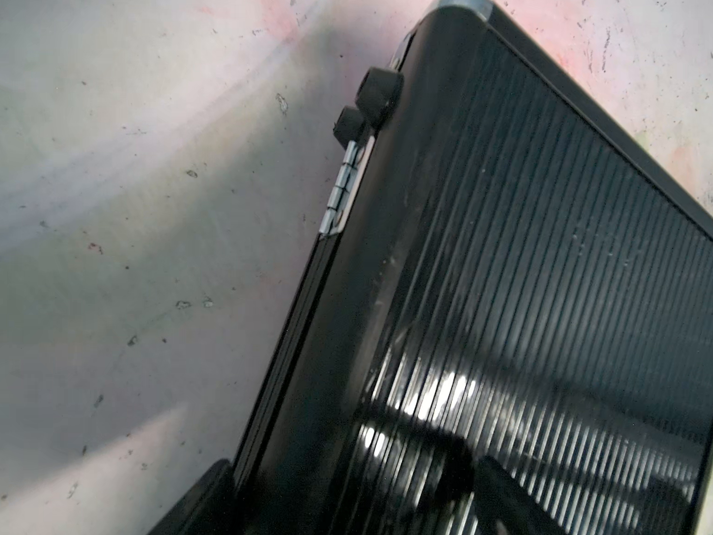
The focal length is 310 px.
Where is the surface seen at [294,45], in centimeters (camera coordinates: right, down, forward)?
(-2.6, -8.6, 13.0)

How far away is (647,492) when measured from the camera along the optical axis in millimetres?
128

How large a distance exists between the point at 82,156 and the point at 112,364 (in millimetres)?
68

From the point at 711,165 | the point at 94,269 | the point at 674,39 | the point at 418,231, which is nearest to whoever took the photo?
the point at 418,231

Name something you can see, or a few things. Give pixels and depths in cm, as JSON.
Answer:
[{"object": "small metal hinge", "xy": [342, 186], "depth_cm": 10.2}]

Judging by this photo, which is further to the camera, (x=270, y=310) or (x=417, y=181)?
(x=270, y=310)

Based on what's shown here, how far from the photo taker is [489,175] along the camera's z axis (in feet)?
0.298

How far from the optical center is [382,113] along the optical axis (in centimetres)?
9.2

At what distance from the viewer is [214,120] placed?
0.121 metres

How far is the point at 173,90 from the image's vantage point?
116 millimetres

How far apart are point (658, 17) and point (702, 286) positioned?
19.9 cm

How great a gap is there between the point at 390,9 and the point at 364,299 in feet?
0.450

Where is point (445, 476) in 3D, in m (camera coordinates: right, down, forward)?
(0.025, 0.054, 0.084)

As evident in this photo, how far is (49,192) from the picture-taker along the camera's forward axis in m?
0.104

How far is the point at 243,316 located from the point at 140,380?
0.136 ft

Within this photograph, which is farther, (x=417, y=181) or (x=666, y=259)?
(x=666, y=259)

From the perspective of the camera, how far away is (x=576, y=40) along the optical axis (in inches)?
7.48

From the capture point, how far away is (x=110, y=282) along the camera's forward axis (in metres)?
0.111
